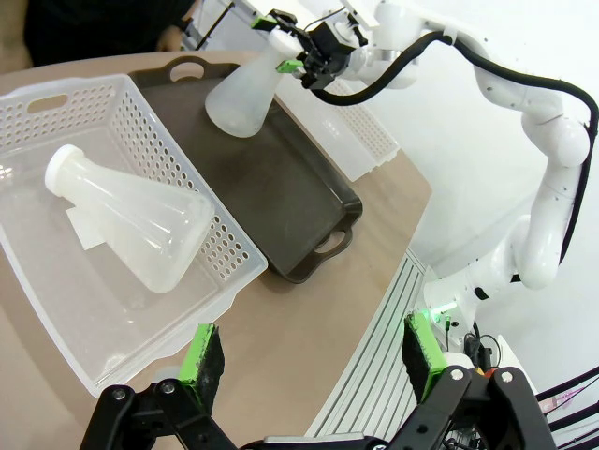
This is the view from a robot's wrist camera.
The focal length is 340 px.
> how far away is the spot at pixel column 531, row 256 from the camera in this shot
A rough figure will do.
About 66 cm.
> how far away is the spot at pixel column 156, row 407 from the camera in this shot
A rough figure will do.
About 9 cm.
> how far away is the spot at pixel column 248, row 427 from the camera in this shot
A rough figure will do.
About 30 cm.
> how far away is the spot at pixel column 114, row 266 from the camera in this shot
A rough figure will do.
About 30 cm.
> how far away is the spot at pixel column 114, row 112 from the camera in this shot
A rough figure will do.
About 36 cm.
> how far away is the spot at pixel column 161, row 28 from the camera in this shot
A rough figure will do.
About 58 cm.
